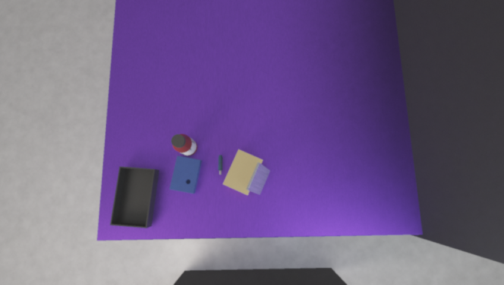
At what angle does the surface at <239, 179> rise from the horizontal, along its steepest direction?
0°
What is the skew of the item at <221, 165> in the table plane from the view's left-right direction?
89°
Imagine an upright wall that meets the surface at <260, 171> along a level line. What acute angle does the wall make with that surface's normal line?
69°
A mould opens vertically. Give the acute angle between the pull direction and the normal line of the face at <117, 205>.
88°
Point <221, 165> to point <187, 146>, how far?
10.8 centimeters
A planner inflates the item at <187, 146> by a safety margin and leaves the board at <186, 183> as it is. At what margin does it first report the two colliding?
0.6 centimeters
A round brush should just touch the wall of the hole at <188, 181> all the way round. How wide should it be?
1.2 centimeters
